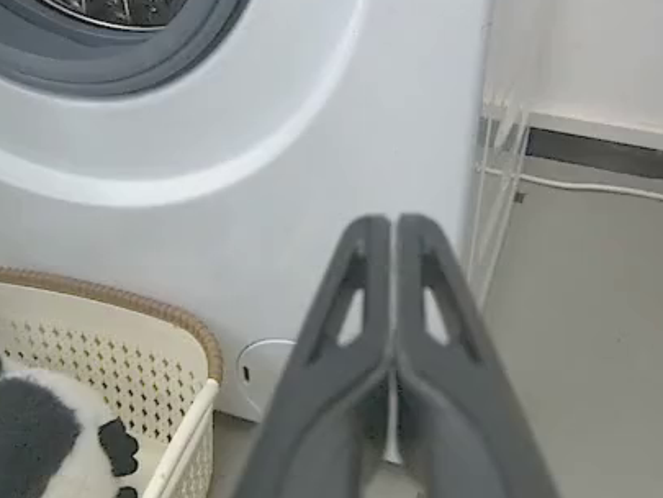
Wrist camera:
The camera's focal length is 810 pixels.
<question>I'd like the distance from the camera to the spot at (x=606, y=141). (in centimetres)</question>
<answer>100.1</answer>
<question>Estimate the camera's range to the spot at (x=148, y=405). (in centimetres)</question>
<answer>69.1</answer>
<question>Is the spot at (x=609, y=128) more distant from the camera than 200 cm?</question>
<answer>No.</answer>
